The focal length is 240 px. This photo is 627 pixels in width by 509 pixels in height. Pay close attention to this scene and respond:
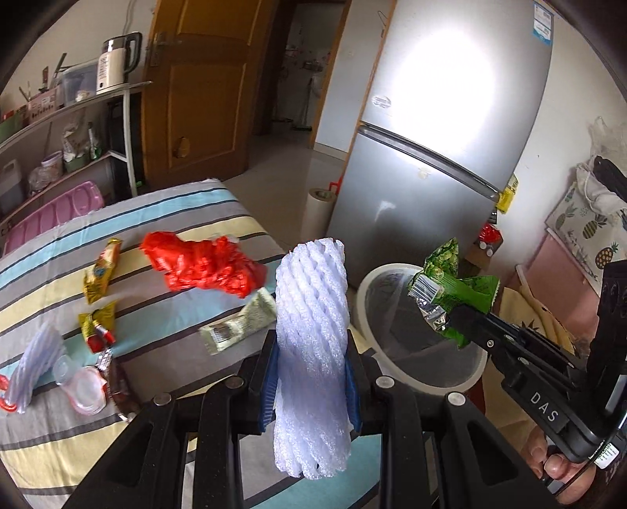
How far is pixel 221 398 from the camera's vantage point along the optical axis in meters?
0.066

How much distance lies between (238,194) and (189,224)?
118.5 cm

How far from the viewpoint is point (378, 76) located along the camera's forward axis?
1.629 ft

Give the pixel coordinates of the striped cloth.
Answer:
[47,305]

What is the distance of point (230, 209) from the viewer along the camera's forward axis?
349 millimetres

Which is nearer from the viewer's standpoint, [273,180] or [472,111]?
[472,111]

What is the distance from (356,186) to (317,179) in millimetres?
1165

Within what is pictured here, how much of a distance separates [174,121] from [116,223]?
0.986 m

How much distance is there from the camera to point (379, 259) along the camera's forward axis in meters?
0.839

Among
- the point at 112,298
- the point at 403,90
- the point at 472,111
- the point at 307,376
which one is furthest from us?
the point at 403,90

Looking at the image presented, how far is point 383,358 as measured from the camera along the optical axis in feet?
0.866

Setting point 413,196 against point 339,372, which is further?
point 413,196

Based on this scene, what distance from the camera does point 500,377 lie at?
1.470 ft

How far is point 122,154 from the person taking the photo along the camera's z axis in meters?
0.738

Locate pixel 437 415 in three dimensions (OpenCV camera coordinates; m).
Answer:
(0.043, 0.048, 0.063)

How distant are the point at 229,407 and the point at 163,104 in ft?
4.180

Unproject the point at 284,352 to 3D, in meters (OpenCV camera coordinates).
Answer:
(-0.012, 0.034, 0.101)

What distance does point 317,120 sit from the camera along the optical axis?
2.196 m
